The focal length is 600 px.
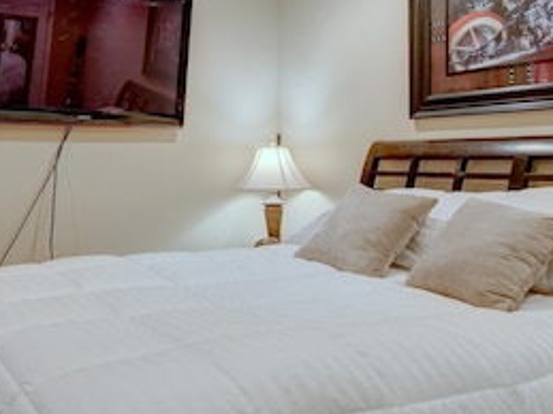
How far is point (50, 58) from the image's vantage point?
3.08 m

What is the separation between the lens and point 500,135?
302 centimetres

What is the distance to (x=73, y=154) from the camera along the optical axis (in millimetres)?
3303

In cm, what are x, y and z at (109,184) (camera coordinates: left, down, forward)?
(101, -14, 346)

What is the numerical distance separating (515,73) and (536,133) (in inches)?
11.3

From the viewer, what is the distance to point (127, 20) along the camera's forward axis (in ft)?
10.9

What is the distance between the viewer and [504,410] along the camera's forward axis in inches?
58.1

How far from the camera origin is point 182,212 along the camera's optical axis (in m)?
3.78

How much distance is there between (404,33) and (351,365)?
242 centimetres

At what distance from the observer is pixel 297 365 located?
51.6 inches

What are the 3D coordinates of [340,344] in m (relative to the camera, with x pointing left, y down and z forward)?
(-0.13, 0.31, 1.46)

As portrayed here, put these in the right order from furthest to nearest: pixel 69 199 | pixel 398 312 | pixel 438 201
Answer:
pixel 69 199 → pixel 438 201 → pixel 398 312

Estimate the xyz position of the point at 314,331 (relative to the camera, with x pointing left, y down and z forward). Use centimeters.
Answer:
(-8, 30, 156)

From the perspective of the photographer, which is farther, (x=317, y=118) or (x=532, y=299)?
(x=317, y=118)

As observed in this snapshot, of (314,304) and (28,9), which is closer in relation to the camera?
(314,304)

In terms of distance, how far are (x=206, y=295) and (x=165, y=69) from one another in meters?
1.97

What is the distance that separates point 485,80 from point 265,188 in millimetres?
1328

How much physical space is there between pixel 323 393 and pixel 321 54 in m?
2.91

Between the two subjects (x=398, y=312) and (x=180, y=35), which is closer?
(x=398, y=312)

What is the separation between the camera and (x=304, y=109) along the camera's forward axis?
397 cm

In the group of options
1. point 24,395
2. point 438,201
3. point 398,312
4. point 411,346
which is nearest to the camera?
point 24,395

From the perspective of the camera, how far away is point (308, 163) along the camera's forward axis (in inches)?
156

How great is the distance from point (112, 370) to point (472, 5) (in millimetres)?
2555
